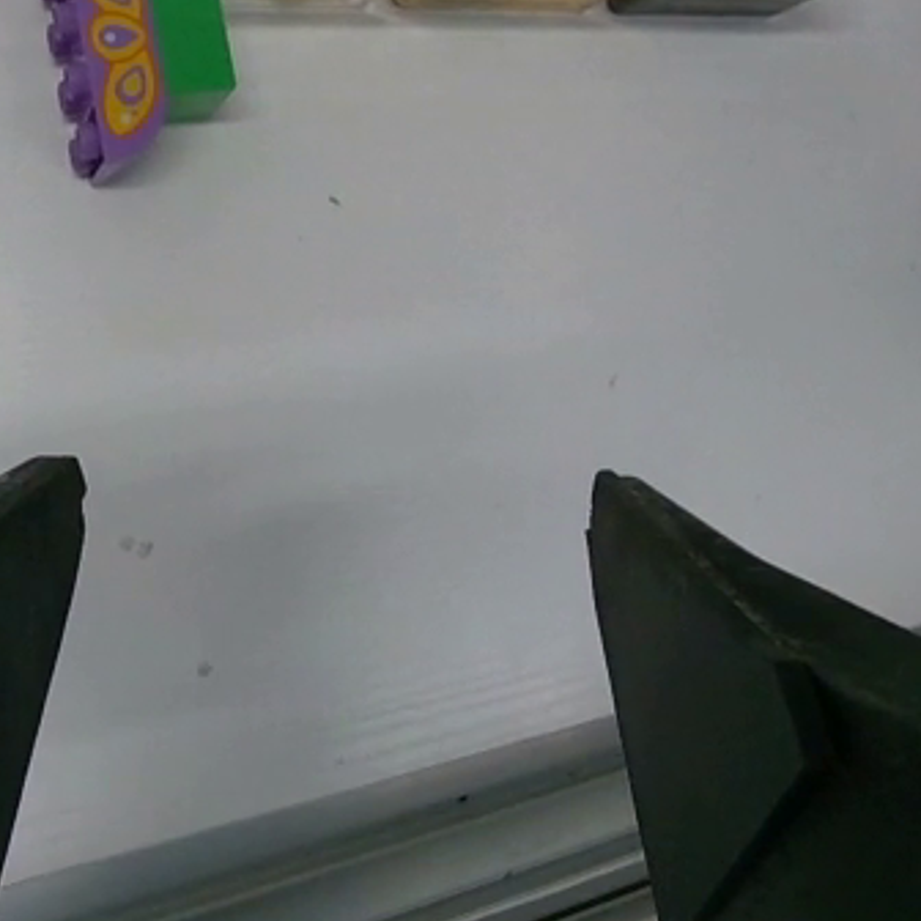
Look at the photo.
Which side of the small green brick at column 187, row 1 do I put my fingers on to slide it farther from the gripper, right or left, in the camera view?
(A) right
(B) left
(A)

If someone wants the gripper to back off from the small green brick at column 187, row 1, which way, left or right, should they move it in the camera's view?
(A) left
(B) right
(B)

